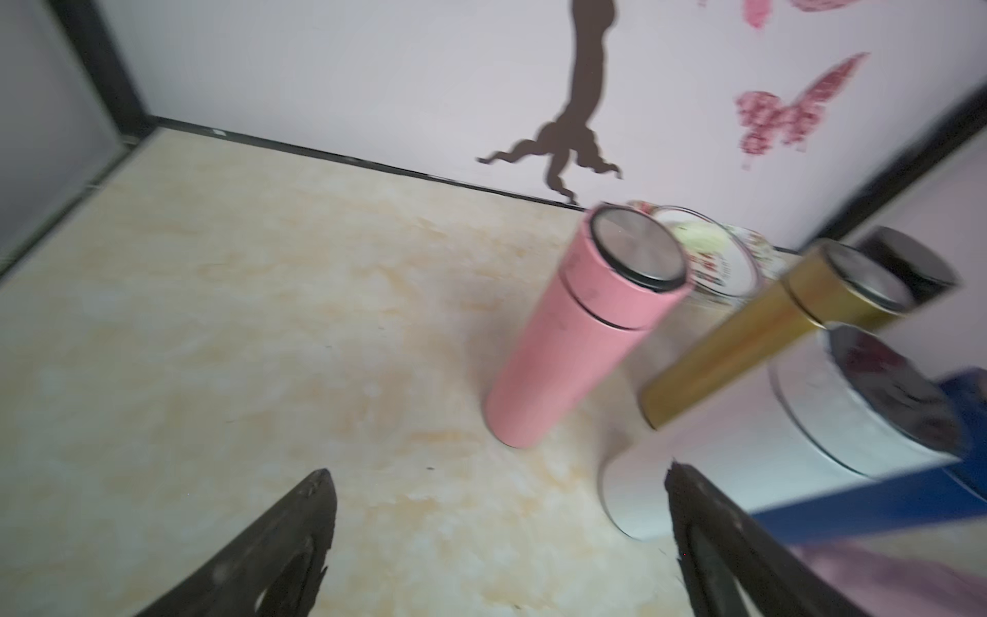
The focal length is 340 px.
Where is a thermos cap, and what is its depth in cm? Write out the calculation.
Location: (639, 247)
Endpoints: (593, 216), (685, 281)
Apparent size = sqrt((685 - 593)^2 + (281 - 216)^2) = 113 px
Physical size: about 5.4 cm
Depth = focal length * physical size / apparent size = 340 * 5.4 / 113 = 16.2 cm
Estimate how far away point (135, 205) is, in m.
0.36
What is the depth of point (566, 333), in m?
0.20
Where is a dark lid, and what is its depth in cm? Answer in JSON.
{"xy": [902, 397], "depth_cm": 15.2}
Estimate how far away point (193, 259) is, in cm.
34.6
